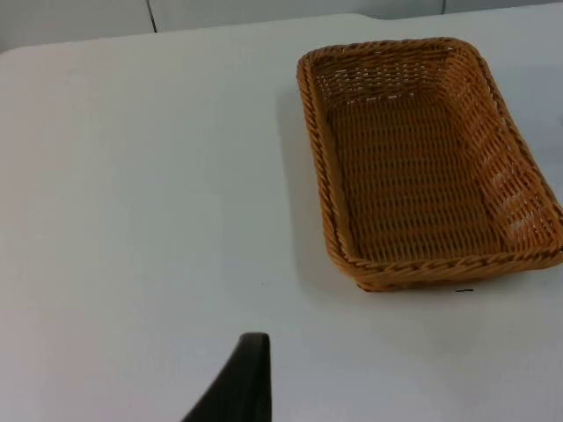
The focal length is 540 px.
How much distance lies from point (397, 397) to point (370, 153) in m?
0.251

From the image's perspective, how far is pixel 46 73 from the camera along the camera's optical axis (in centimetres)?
68.2

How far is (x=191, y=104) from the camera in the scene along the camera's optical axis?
0.630 metres

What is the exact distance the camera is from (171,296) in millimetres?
464

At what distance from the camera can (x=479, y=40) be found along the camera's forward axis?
68.7 cm

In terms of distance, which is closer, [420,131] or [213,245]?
[213,245]

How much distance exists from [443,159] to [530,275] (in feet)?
0.464

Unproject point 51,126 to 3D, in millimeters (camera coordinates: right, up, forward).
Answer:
(-264, 107, 615)

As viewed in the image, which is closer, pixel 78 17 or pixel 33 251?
pixel 33 251

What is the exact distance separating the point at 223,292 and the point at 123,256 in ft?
0.336

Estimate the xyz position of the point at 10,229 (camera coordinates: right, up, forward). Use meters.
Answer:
(-0.262, -0.008, 0.520)

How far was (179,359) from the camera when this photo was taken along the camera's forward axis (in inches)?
16.78

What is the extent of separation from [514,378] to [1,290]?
42.8cm

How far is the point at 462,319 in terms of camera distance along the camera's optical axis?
438 millimetres

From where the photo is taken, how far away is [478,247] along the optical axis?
470mm

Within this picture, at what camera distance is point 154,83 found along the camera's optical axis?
658 mm

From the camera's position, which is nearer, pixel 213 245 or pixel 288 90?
pixel 213 245

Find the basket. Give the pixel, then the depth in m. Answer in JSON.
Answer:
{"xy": [440, 268], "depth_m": 0.399}
